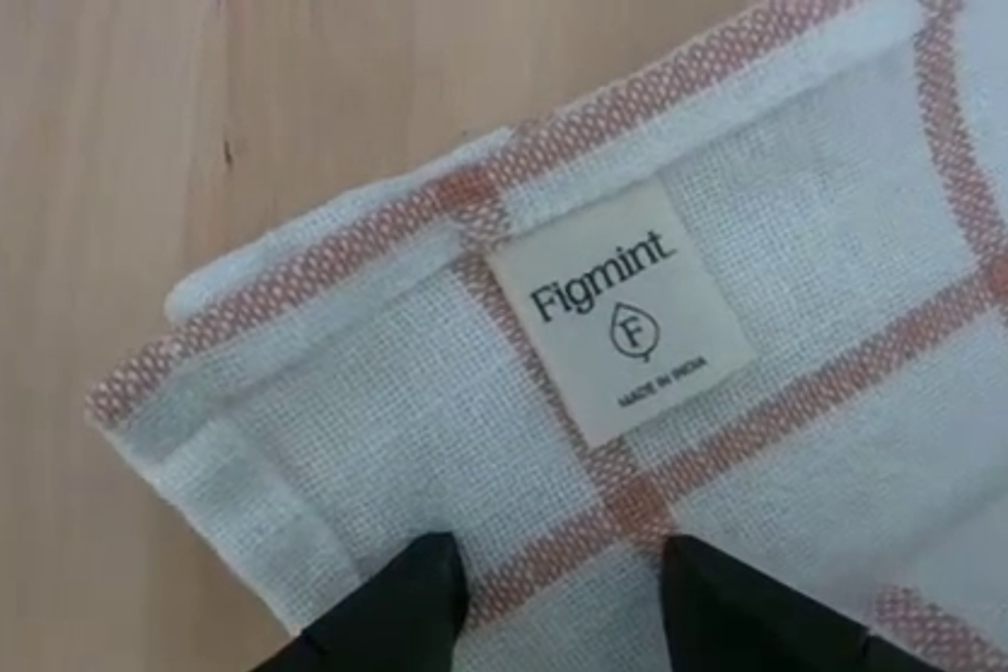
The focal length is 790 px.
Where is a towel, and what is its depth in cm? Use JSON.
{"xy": [958, 172], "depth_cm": 11.6}
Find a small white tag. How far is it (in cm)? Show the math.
Position in the image: (624, 315)
Edges: (573, 215), (673, 406)
Span in the image = √((673 − 573)² + (406 − 215)²) = 216 px
Real span ≈ 3.0 cm
Distance = focal length × real span ÷ span in the image = 790 × 3.0 ÷ 216 = 11.0 cm
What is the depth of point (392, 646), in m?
0.072
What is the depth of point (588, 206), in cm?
10.8
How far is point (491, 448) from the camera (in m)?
0.109
